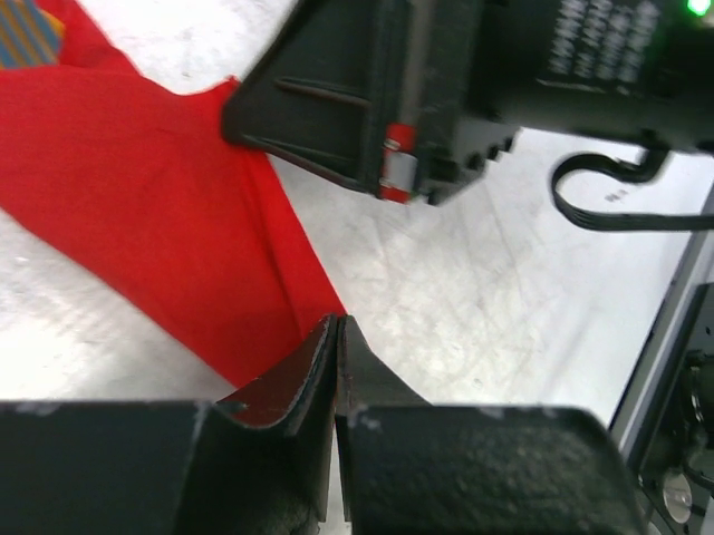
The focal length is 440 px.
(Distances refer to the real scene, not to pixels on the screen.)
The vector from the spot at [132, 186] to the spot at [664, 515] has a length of 13.2 in.
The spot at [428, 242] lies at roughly 8.9 in from the camera.
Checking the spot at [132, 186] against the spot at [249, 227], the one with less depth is the spot at [132, 186].
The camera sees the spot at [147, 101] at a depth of 6.0 in.
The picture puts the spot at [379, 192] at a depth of 4.7 in.
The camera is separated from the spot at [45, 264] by 5.7 in.
